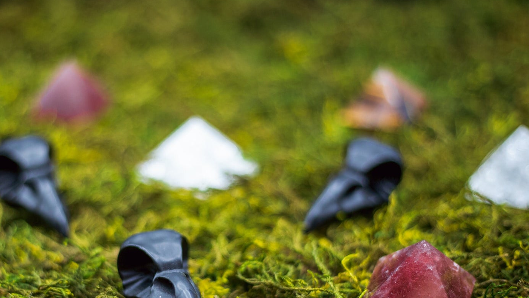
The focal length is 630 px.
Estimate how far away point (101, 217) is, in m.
0.195
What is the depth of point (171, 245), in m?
0.156
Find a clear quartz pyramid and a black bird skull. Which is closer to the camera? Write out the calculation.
Clear quartz pyramid: at (196, 159), depth ≈ 20.7 cm
Black bird skull: at (162, 278), depth ≈ 15.1 cm
Depths: 15.1 < 20.7
Answer: black bird skull
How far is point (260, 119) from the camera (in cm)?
24.1
